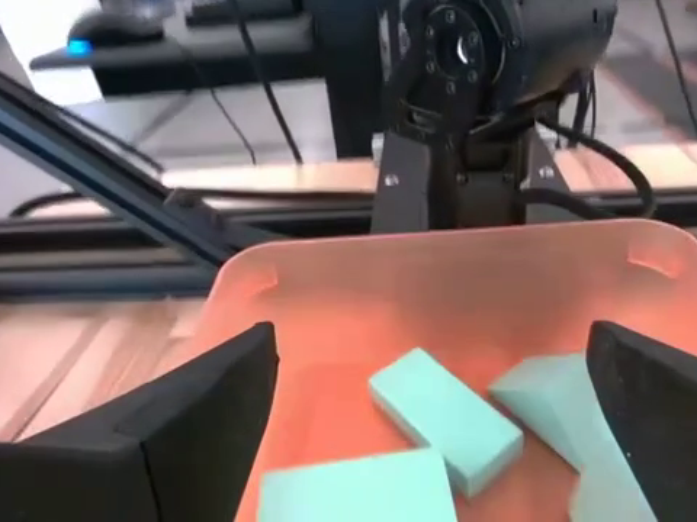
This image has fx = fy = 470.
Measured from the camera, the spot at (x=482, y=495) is 16 cm away.
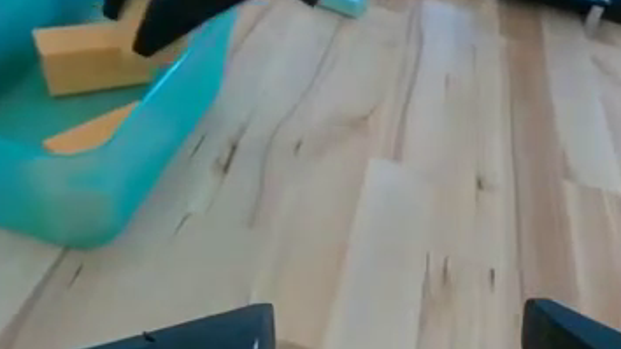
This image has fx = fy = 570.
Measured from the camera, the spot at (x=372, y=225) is 32 cm away.
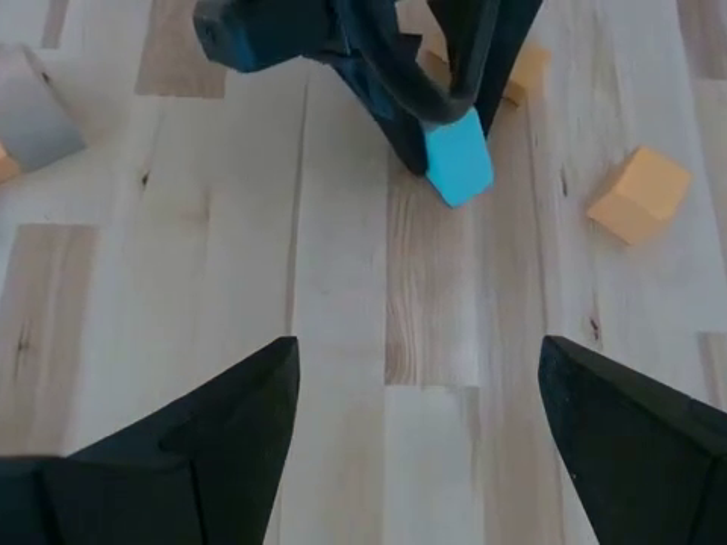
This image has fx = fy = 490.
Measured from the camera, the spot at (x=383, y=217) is 24 cm away.
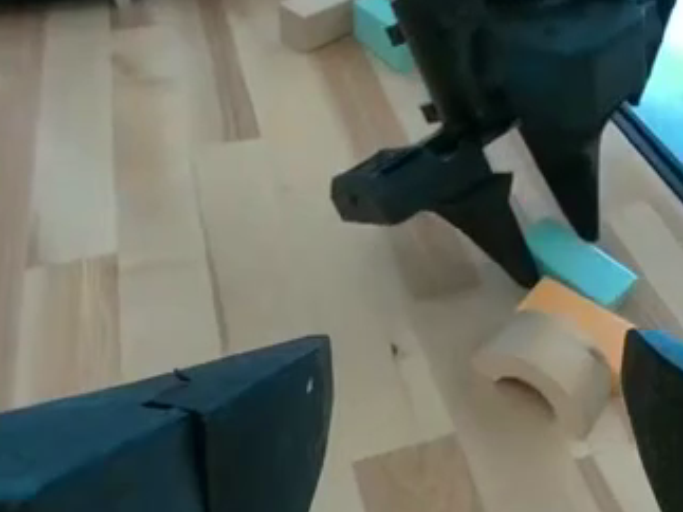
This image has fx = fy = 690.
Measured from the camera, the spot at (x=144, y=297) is 35 cm away.
